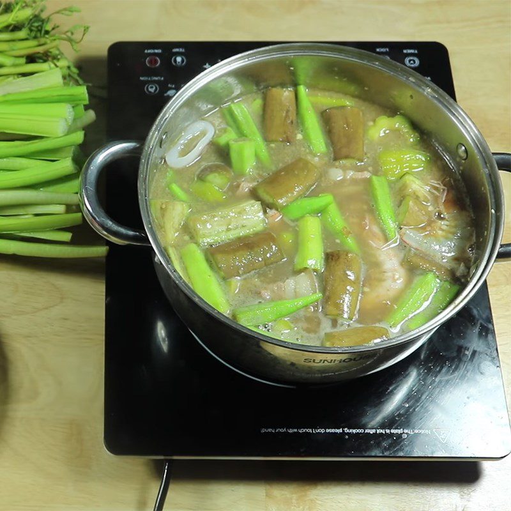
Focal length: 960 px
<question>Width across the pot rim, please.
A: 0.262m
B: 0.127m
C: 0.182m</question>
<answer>A</answer>
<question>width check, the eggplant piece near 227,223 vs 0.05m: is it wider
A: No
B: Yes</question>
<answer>A</answer>
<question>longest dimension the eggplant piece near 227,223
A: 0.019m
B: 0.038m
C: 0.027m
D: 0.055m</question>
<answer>D</answer>
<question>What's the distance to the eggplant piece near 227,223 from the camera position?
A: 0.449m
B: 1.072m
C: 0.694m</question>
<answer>C</answer>
